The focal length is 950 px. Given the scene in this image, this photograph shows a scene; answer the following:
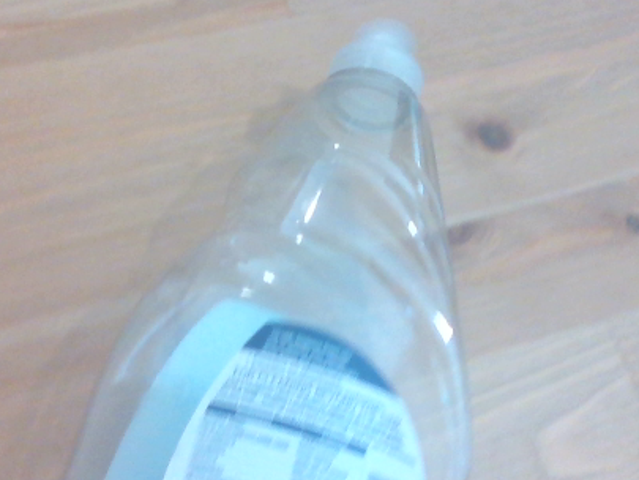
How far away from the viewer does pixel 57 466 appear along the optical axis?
0.271 metres

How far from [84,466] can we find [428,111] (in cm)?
18.3

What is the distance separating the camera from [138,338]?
0.288m

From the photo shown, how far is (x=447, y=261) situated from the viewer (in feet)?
1.085

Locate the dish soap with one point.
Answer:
(270, 444)

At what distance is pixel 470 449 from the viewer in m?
0.303

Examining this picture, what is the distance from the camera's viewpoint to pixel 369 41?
0.359 metres

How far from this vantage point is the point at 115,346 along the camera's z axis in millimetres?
291

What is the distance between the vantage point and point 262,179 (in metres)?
0.326

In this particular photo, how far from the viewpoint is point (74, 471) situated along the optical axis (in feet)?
0.888

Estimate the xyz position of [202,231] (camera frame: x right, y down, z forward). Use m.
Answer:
(-0.039, -0.003, 0.318)

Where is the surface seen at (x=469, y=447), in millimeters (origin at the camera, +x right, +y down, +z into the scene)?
(48, 66, 302)

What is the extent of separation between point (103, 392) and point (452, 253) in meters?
0.130
